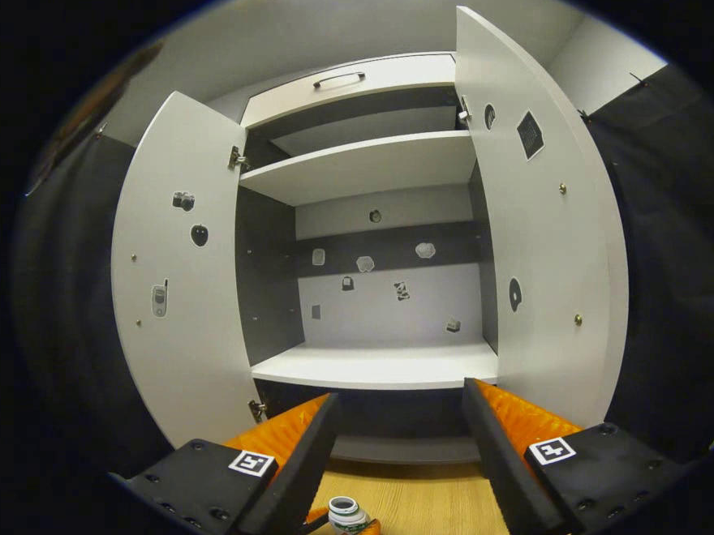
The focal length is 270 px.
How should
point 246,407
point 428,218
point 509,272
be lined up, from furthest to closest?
point 428,218 → point 246,407 → point 509,272

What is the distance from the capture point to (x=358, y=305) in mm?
709

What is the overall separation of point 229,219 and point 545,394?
22.44 inches

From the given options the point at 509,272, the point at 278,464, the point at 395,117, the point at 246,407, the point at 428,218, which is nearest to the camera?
the point at 278,464

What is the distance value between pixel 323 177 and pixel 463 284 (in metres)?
0.455

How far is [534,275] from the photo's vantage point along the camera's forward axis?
194 millimetres

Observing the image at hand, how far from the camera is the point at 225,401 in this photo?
15.09 inches

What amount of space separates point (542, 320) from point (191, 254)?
0.483m

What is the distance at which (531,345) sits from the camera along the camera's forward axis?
198mm

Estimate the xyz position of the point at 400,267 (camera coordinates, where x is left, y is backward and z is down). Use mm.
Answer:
(-114, -677, -2)

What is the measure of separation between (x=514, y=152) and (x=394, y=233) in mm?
490

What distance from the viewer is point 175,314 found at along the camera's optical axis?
326mm

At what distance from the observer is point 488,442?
0.245 feet

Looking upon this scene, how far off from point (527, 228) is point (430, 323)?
0.498 metres

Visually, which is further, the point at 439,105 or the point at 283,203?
the point at 283,203

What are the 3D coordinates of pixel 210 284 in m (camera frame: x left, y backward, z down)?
(0.264, -0.412, 0.031)

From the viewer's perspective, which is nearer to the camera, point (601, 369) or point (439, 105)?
point (601, 369)

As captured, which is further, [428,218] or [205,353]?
[428,218]

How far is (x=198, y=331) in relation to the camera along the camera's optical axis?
0.367 metres

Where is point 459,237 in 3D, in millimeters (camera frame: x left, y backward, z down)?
(-264, -632, -93)

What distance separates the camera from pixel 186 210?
358mm

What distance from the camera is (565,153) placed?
0.354ft

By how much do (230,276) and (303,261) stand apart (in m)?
0.306
